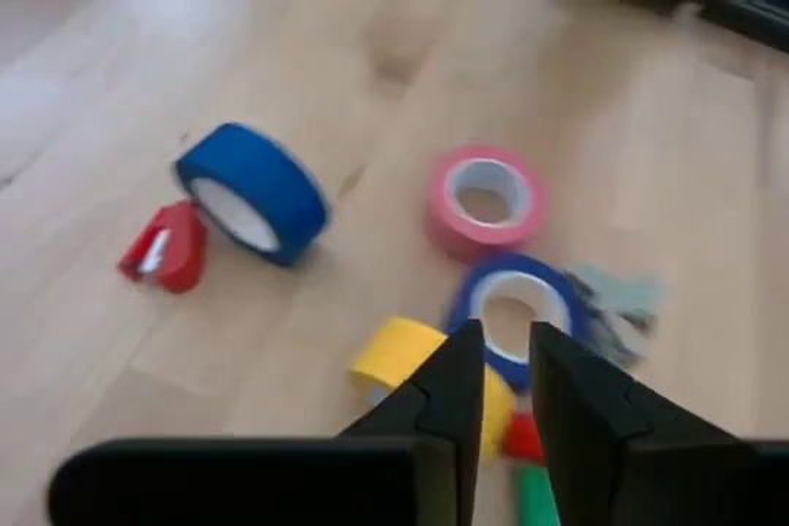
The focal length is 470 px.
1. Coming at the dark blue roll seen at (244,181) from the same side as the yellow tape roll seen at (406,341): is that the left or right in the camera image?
right
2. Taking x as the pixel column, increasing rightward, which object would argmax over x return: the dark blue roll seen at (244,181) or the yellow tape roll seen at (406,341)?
the yellow tape roll
